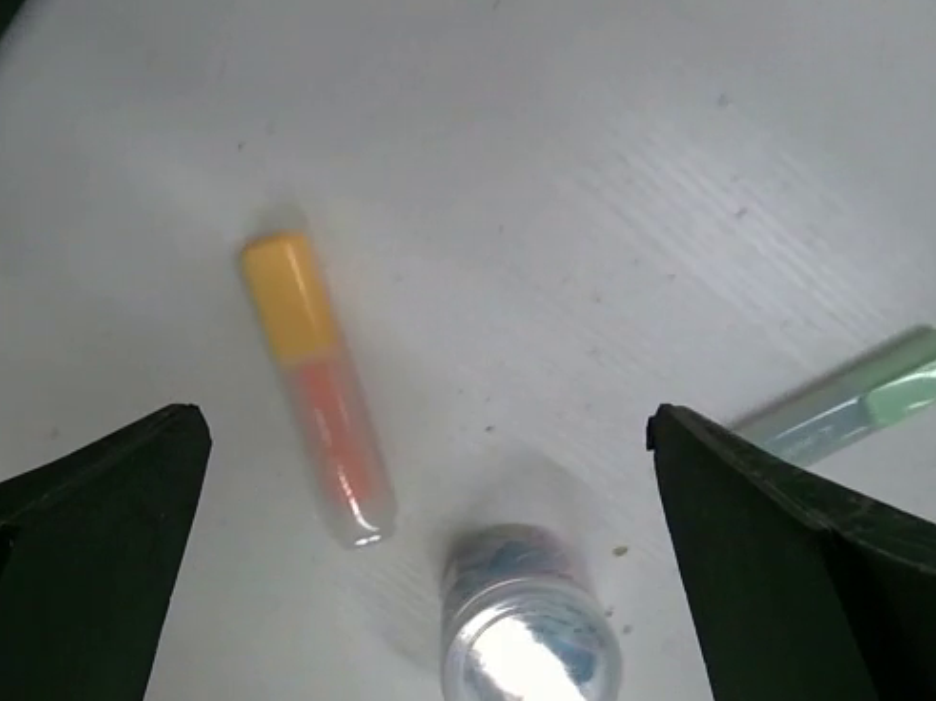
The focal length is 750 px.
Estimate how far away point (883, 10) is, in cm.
26.4
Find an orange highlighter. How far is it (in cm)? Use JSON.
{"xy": [281, 271], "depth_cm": 25.7}
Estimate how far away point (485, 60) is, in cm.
26.4
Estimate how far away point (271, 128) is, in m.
0.27
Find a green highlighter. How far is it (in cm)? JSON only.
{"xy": [929, 366], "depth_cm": 26.7}
